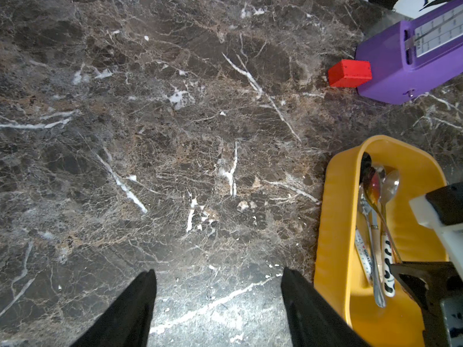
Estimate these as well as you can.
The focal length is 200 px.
Measured at the fingertips, my distance to the purple wedge stand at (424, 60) is 0.396 m.
Between the storage box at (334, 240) and the small red block, the closer to the fingers is the storage box.
